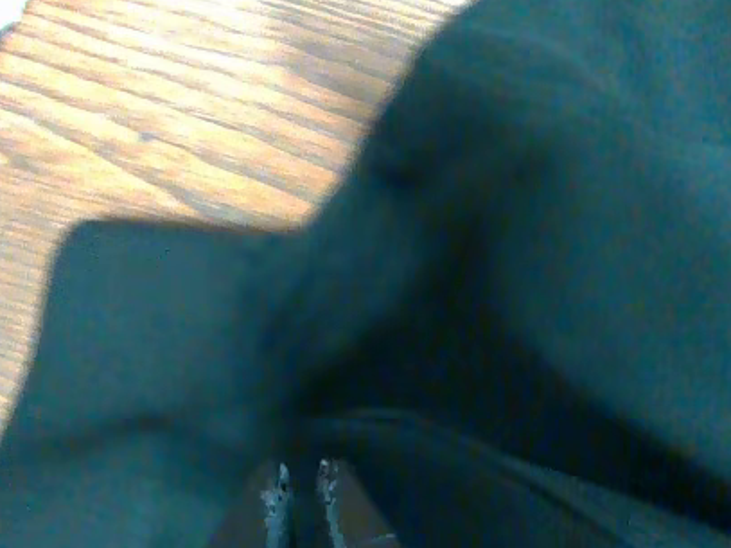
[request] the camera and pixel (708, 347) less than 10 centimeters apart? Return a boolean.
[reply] False
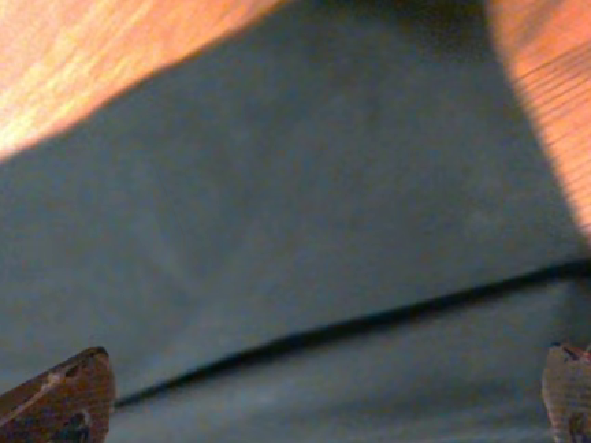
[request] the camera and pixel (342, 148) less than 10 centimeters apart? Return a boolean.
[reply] False
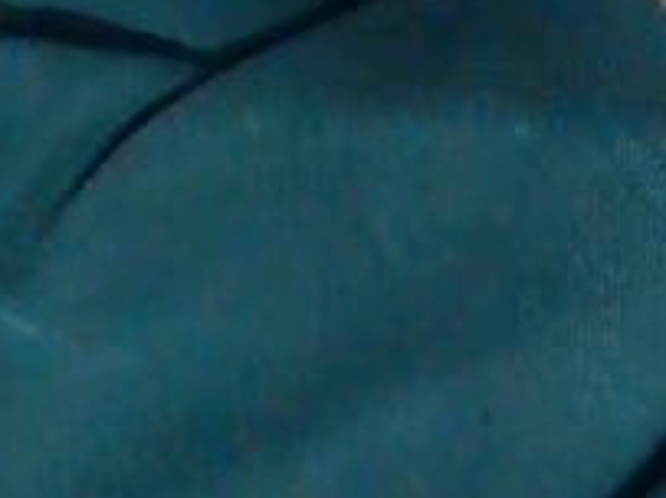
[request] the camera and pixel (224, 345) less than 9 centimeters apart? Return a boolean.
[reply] False
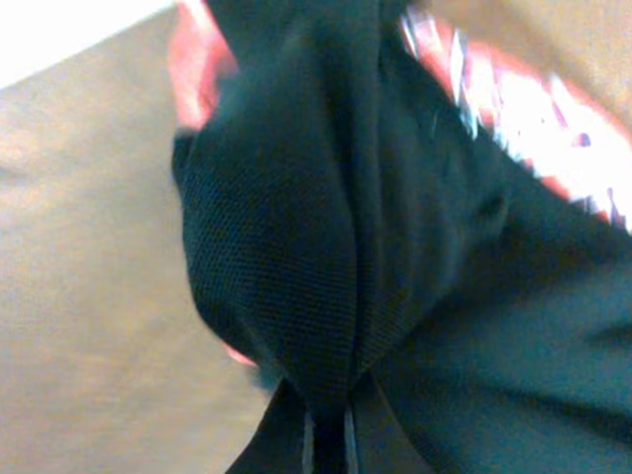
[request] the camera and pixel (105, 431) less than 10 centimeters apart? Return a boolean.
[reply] False
